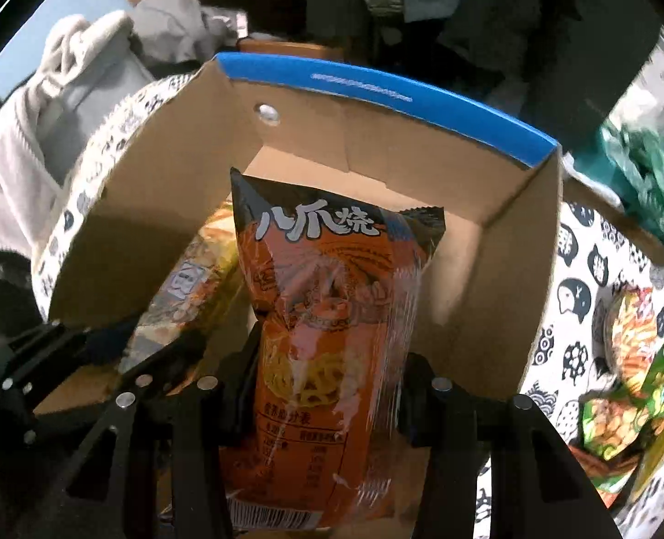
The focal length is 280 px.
> Who's closer to the camera, the spot at pixel x=296, y=52 or the spot at pixel x=327, y=176?
the spot at pixel x=327, y=176
> How distant is the spot at pixel x=224, y=163 from the spot at pixel x=327, y=176?
roughly 8.9 centimeters
> Say the depth of the spot at pixel x=224, y=163.
roughly 21.5 centimeters
> I want to know how far the spot at pixel x=367, y=50 is from the camera.
roughly 50.6 centimeters
> Estimate, in the real 3D scene, the distance from the spot at pixel x=296, y=52 to the spot at pixel x=502, y=71.
roughly 47.7 centimeters
